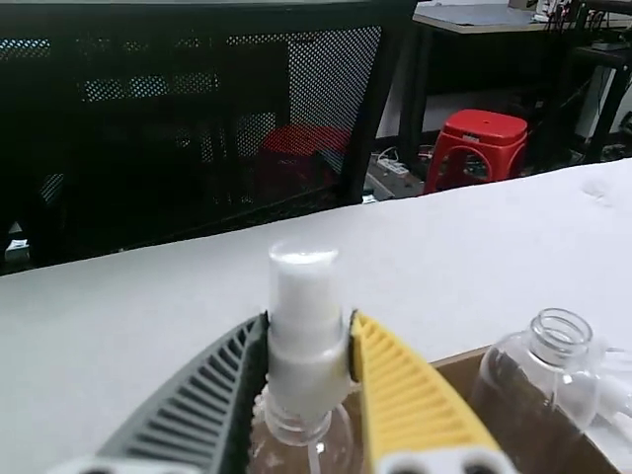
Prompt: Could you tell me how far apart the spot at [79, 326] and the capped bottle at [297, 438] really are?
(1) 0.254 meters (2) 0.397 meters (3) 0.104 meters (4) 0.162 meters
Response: 1

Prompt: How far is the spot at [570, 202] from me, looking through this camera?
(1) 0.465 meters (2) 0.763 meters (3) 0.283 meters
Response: 1

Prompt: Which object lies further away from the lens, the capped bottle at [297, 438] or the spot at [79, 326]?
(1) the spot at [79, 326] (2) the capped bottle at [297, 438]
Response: 1

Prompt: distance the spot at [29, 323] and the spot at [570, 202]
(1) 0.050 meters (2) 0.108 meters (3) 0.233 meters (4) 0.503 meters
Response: 4

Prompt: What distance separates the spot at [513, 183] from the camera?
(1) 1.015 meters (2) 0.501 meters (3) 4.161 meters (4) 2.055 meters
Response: 2

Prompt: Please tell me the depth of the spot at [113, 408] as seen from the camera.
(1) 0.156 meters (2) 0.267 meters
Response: 2

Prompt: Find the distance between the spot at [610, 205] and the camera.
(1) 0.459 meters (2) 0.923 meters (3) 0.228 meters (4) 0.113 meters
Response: 1

